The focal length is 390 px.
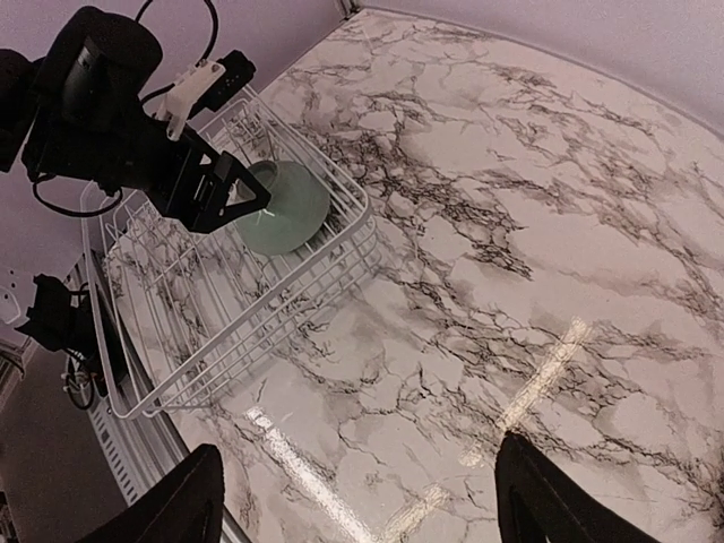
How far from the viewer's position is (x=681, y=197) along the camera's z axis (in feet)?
1.025

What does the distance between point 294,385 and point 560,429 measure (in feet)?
0.841

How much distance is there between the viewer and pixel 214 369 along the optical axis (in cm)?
42.0

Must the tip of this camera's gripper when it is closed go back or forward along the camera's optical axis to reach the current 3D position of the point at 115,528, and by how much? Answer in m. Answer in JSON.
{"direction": "back", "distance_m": 0.040}

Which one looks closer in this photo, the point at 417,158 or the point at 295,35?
the point at 417,158

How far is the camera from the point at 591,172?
364 mm

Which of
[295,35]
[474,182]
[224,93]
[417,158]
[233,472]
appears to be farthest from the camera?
[295,35]

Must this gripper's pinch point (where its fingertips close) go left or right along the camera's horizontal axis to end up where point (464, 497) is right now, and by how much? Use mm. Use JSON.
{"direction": "right", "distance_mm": 94}

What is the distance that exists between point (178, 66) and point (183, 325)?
450 millimetres

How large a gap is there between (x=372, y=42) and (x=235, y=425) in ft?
2.015

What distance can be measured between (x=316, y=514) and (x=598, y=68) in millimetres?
644

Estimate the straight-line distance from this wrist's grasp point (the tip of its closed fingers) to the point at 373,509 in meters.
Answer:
0.266

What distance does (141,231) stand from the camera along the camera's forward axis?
1.929ft

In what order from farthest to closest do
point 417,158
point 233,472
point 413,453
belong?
point 417,158 > point 233,472 > point 413,453

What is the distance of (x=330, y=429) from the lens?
34.9 centimetres

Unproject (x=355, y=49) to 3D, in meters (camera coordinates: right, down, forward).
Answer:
(0.006, -0.375, 0.597)

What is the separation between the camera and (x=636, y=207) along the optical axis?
33.0cm

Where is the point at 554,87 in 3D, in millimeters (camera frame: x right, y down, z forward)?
(265, -237, 427)

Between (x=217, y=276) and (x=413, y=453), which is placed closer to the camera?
(x=413, y=453)

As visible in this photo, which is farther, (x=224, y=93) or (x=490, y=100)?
(x=490, y=100)

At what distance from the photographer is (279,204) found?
39.4 centimetres

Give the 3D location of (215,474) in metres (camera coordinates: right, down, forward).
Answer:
(-0.037, 0.055, 0.090)

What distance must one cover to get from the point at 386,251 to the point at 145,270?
1.232ft

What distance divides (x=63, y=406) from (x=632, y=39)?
38.88 inches

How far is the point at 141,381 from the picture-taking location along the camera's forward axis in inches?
17.86

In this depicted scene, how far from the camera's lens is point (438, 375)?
33.8cm

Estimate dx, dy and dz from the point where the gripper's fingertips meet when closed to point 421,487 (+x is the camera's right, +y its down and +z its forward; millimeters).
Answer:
(59, 137, 206)
